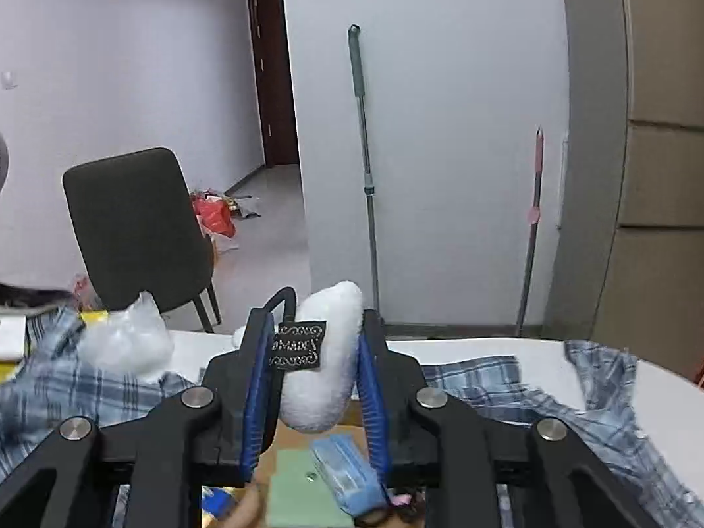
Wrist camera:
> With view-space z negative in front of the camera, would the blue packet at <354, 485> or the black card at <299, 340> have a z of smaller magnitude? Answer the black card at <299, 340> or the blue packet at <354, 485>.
The black card
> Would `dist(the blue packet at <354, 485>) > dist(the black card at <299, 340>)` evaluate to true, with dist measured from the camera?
Yes
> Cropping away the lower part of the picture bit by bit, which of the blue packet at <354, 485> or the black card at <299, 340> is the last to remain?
The black card
